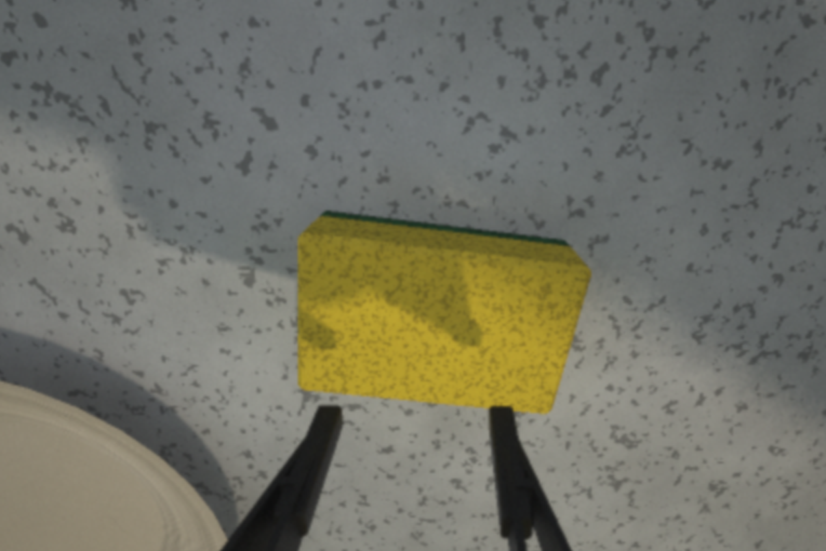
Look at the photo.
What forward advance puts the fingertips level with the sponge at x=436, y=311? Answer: approx. 2.5cm
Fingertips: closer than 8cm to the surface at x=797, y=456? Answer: no
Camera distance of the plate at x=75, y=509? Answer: approx. 18.5cm
